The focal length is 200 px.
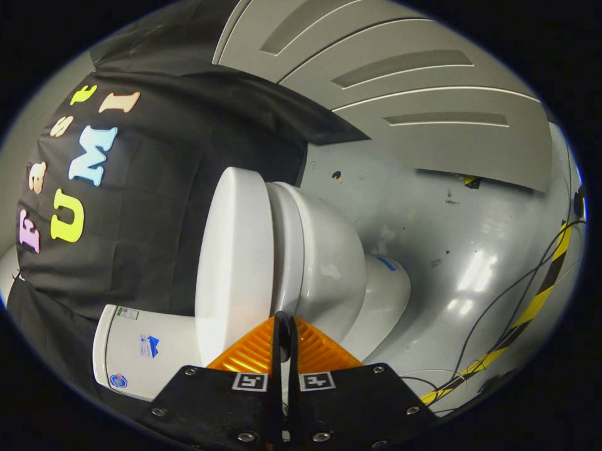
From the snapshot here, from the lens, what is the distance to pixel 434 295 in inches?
16.84

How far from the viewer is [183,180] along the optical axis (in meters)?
0.95

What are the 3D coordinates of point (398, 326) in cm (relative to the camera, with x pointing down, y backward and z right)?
(33.8, -47.4, 29.6)

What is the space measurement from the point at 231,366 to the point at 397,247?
617 mm

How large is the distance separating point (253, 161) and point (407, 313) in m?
1.16

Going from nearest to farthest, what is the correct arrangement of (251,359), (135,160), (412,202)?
(251,359) → (412,202) → (135,160)

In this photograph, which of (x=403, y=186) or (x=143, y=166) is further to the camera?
(x=143, y=166)

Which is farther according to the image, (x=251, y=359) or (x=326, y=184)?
(x=326, y=184)

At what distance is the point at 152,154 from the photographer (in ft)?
2.68

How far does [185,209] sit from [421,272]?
1.14 meters

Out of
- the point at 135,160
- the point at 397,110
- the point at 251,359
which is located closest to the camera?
the point at 251,359

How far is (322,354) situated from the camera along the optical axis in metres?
0.09

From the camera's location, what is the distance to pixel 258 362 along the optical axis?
80 millimetres

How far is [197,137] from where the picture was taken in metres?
0.93

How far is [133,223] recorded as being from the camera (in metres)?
0.83

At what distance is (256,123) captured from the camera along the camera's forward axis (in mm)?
1043

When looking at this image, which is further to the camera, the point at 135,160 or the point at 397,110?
the point at 135,160

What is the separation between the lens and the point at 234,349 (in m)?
0.09

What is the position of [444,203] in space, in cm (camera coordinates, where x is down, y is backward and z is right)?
(-7.8, -48.4, 43.0)

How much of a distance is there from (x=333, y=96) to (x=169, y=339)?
0.73 m

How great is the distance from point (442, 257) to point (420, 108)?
43.6 cm

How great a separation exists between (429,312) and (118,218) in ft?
4.76

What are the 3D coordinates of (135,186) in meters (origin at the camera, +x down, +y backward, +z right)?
(-0.251, -0.805, -0.901)
